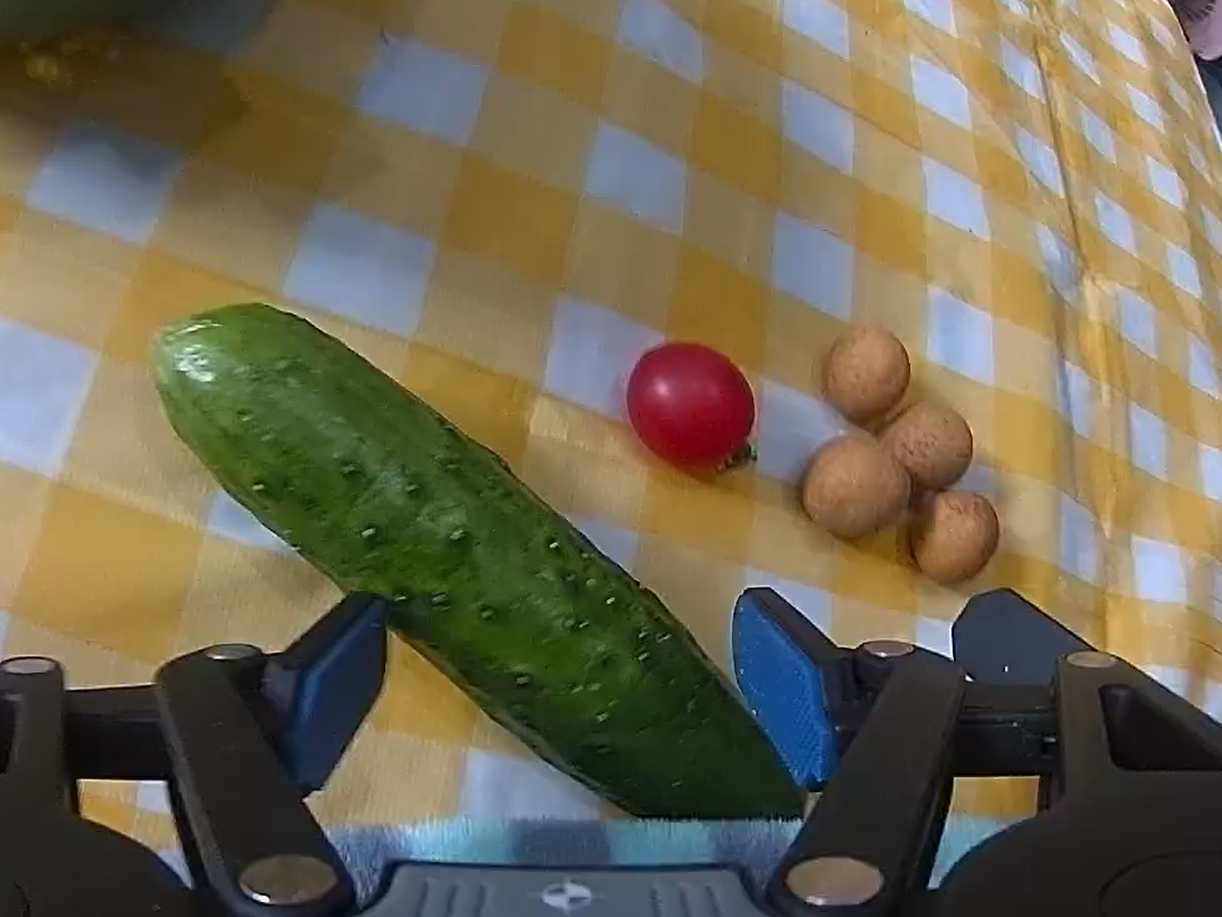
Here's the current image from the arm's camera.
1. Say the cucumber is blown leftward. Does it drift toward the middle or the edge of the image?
the edge
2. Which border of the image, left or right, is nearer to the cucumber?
left
